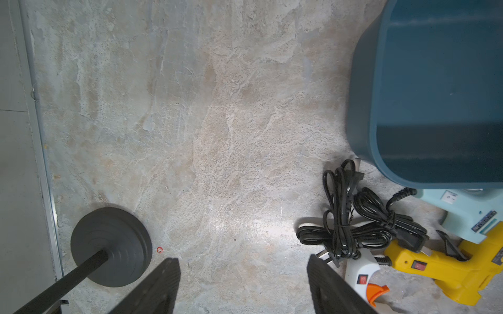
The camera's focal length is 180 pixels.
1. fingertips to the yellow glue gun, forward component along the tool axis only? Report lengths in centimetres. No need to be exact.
7 centimeters more.
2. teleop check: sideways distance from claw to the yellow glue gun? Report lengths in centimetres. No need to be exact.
Roughly 24 centimeters right for the yellow glue gun.
